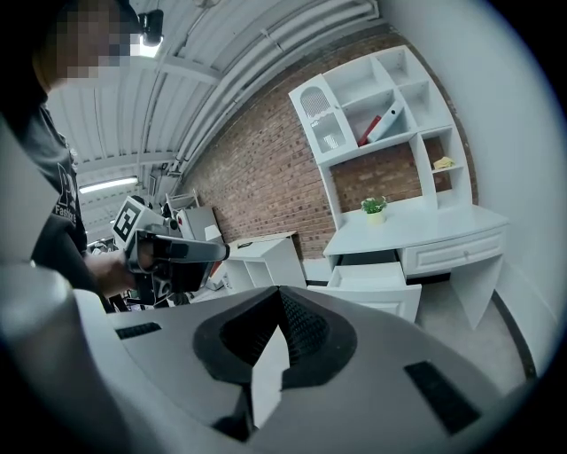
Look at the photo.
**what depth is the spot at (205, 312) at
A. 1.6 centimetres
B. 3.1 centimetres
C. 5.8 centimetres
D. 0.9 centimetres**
C

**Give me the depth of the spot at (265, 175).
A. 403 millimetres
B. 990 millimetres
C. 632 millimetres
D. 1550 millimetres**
D

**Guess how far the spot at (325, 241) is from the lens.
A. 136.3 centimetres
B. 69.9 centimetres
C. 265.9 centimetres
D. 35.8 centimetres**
A

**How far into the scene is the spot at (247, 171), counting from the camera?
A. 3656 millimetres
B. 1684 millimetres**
B

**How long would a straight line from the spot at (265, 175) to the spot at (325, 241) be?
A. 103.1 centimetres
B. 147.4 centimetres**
A

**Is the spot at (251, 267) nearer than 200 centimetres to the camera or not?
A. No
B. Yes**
B

